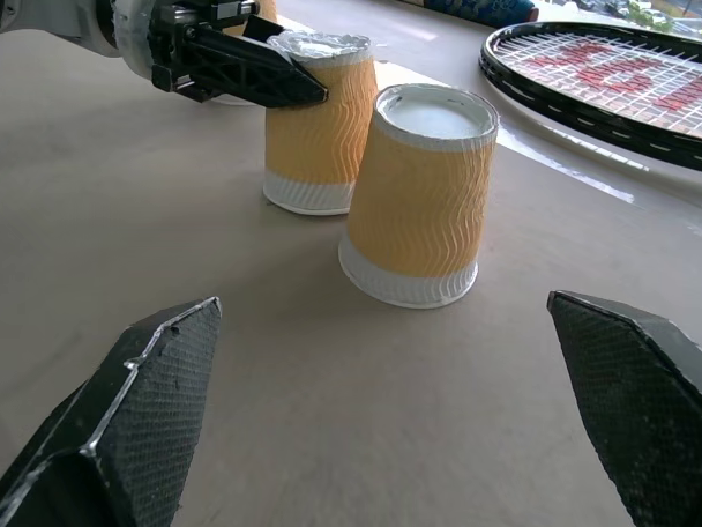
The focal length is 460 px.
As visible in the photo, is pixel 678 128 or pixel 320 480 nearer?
pixel 320 480

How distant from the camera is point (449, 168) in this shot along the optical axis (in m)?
0.179

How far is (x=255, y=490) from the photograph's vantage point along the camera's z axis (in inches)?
5.81

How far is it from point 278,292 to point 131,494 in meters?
0.155

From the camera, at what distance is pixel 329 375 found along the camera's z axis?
18.5 centimetres

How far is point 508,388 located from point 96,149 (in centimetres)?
28.4

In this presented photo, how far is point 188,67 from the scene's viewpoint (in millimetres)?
219

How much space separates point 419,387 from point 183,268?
0.125m

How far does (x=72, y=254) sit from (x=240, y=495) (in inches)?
5.86

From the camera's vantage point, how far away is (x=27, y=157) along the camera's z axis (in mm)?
279

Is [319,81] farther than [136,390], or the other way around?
[319,81]

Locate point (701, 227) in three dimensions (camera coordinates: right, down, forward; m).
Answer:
(0.216, -0.022, 0.282)

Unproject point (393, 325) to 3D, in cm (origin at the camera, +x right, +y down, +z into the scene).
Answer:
(1.9, 2.8, 20.8)

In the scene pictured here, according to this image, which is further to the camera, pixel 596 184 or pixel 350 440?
pixel 596 184

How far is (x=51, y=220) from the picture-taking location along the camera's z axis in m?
0.239

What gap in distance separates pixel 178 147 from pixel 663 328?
0.299m

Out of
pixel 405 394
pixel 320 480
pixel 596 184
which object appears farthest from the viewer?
pixel 596 184

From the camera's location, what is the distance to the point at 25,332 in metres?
0.184

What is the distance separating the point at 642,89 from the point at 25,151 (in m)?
0.492

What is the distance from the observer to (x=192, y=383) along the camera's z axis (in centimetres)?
8.5

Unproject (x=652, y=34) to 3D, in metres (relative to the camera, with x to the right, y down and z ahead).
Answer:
(0.343, -0.261, 0.516)

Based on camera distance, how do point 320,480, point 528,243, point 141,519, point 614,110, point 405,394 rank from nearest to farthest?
1. point 141,519
2. point 320,480
3. point 405,394
4. point 528,243
5. point 614,110

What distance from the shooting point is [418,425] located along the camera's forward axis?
0.171 m
